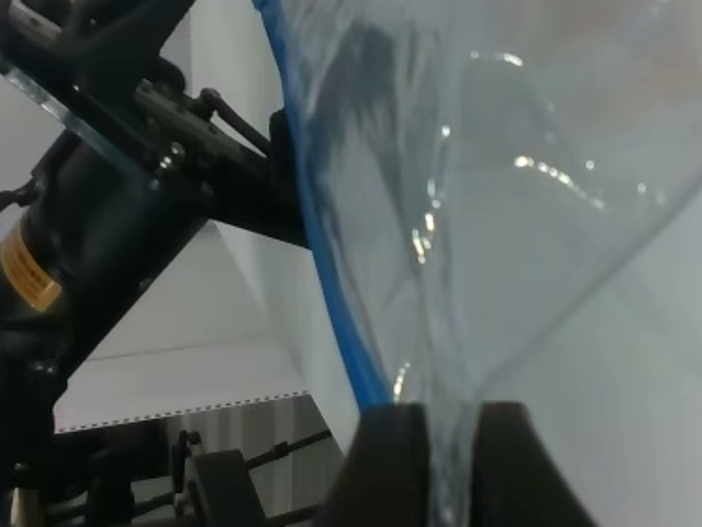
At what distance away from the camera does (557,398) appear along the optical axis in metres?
0.33

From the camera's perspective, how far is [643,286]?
0.28 m

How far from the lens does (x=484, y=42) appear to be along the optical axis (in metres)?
0.35

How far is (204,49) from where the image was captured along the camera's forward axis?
76.4cm

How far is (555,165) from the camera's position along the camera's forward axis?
1.055 feet

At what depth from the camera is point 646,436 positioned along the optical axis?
0.29 metres

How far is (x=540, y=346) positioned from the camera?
33.9cm

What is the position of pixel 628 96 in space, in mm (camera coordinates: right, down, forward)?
(71, -43, 285)

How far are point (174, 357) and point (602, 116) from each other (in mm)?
1313

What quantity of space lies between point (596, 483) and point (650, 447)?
0.109ft

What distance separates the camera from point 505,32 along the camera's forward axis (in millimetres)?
342

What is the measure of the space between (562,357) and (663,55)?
0.10 metres

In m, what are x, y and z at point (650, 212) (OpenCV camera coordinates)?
(0.075, -0.013, 0.278)

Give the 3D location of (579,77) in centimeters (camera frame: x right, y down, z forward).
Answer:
(6.3, -5.1, 30.6)

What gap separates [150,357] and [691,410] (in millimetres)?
1346

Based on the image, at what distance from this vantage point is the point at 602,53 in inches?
11.58

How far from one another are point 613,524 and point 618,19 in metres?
0.14

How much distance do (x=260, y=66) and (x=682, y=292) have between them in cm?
39.2
